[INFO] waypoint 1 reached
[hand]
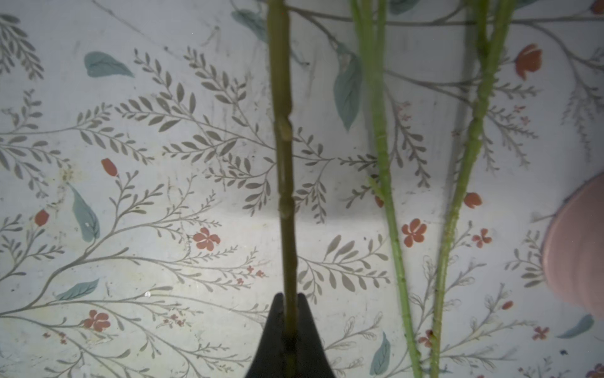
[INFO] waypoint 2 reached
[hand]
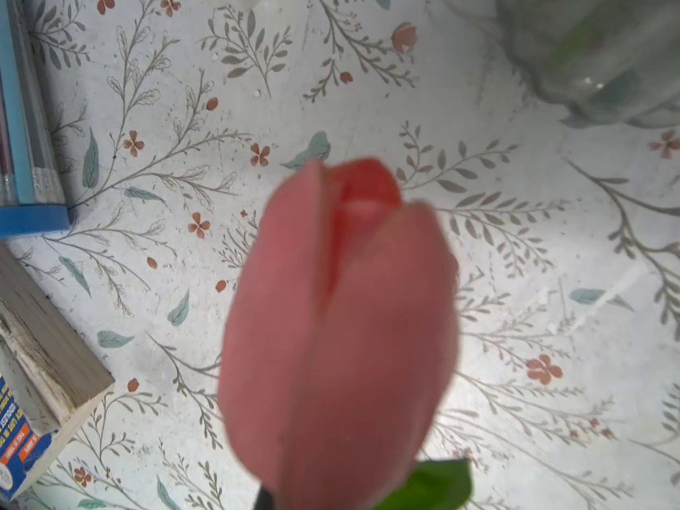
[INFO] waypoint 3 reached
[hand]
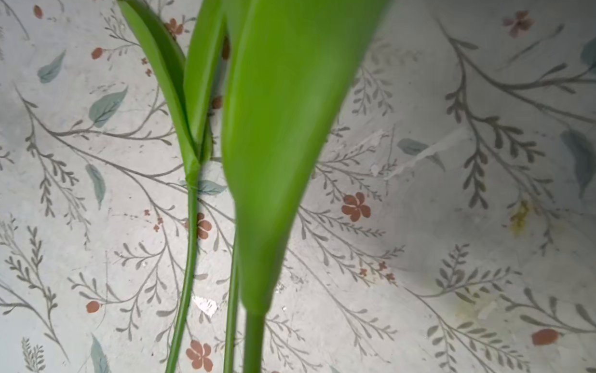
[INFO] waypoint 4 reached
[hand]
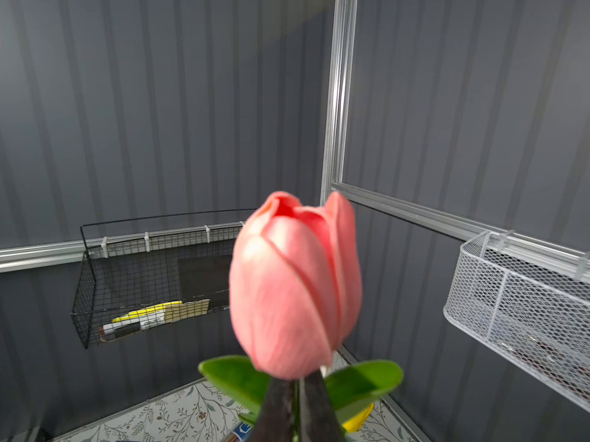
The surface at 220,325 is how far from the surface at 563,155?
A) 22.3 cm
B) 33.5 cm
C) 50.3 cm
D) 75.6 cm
D
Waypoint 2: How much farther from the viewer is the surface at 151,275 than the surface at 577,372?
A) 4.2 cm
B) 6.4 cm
A
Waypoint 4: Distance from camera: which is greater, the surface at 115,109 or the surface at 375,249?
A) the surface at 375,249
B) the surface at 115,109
A
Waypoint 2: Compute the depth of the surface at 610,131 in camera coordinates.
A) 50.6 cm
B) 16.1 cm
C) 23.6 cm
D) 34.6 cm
B
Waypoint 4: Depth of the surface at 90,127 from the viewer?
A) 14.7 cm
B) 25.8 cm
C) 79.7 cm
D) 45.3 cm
D
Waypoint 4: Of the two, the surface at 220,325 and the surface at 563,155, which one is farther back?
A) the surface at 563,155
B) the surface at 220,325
B
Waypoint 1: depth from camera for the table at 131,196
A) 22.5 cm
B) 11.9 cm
B
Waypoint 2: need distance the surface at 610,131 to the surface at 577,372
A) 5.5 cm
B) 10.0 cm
B
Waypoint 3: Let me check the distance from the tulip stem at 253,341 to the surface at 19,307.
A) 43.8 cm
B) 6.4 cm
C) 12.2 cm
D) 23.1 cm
D
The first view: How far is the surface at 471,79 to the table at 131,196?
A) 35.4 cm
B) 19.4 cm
B
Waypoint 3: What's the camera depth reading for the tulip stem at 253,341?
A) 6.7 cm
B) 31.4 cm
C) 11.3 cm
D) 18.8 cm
A
